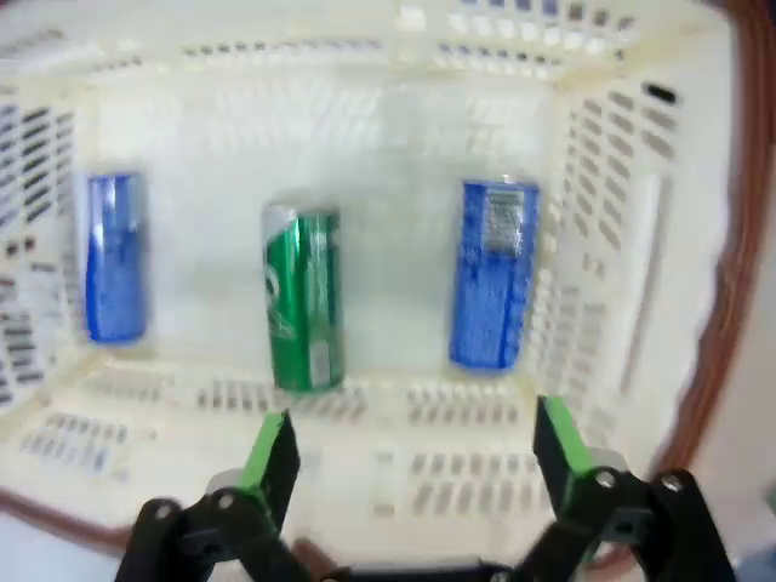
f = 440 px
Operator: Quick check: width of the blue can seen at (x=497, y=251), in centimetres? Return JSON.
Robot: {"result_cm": 5.0}
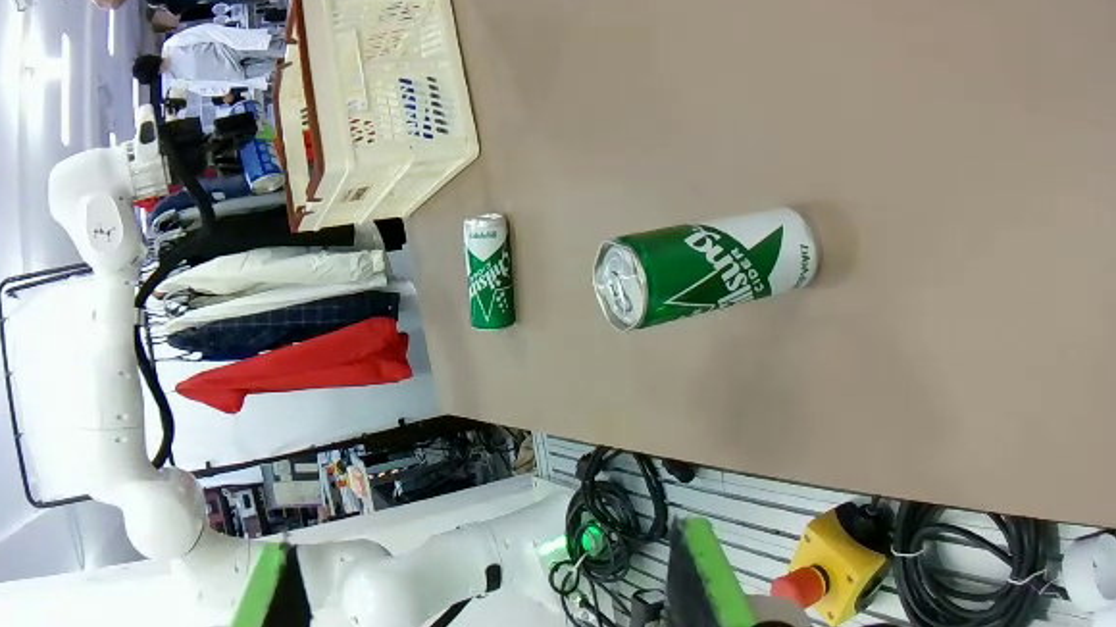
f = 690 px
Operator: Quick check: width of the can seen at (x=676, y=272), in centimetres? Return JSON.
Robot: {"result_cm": 4.9}
